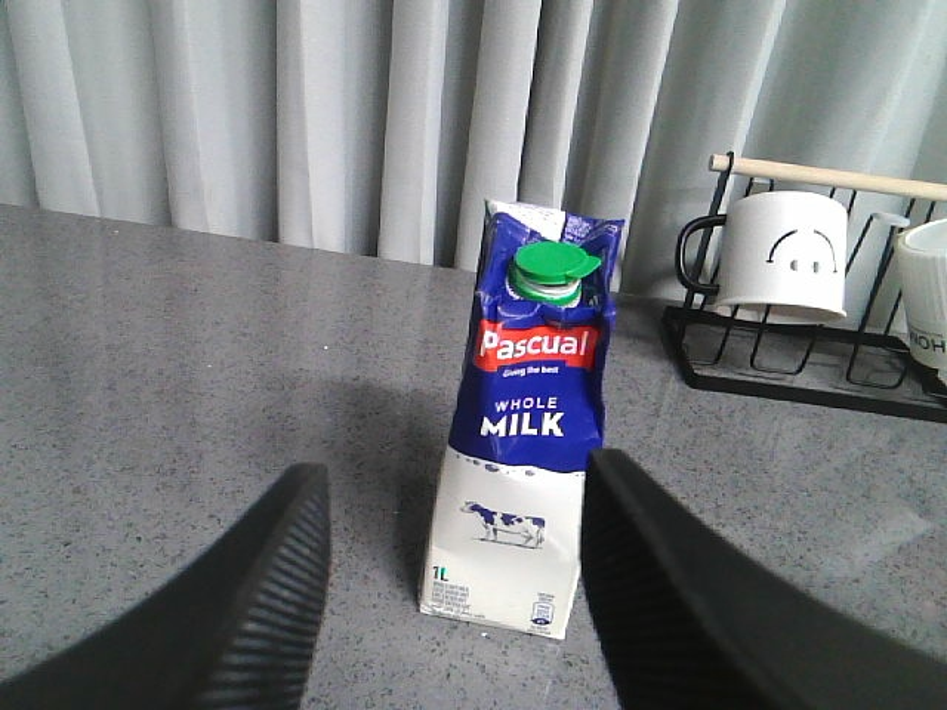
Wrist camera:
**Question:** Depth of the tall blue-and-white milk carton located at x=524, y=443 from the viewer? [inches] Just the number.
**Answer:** 12.2

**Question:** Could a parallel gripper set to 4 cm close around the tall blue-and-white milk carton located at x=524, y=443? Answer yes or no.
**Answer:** no

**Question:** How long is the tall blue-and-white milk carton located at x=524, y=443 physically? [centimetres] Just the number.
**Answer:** 20.5

